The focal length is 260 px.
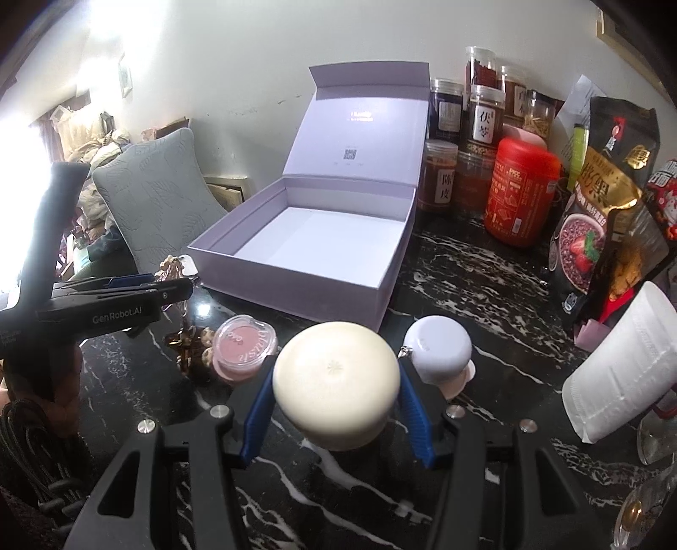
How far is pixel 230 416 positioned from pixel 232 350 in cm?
13.4

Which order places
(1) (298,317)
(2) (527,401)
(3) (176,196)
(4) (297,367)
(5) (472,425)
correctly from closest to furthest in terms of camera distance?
(5) (472,425) < (4) (297,367) < (2) (527,401) < (1) (298,317) < (3) (176,196)

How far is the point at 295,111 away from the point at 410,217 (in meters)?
0.568

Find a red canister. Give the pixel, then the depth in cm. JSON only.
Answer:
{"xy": [518, 193], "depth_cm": 27.4}

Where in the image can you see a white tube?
(621, 364)

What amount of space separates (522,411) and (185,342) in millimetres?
303

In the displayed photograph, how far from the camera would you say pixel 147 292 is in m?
0.126

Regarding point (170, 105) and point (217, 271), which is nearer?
point (217, 271)

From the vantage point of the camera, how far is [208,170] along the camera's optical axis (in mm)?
1014

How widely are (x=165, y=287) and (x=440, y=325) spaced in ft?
0.682

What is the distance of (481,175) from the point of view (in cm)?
34.0

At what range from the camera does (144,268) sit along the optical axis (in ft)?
2.310

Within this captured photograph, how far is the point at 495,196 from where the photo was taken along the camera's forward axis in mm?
313

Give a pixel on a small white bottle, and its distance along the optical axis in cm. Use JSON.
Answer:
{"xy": [437, 348], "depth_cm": 16.1}

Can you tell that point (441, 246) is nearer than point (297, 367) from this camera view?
No

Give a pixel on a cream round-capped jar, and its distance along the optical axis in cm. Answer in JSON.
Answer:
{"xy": [336, 375], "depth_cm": 9.6}

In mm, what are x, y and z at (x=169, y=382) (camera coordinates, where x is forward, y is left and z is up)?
(205, 162, -87)

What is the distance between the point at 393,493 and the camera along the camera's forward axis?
5.38 inches

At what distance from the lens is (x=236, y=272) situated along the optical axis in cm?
25.2

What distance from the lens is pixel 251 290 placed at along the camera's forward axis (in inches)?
10.30

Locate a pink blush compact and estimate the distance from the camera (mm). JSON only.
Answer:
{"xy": [243, 346], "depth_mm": 198}

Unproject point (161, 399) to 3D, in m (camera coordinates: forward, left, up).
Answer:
(0.192, 0.167, -0.101)
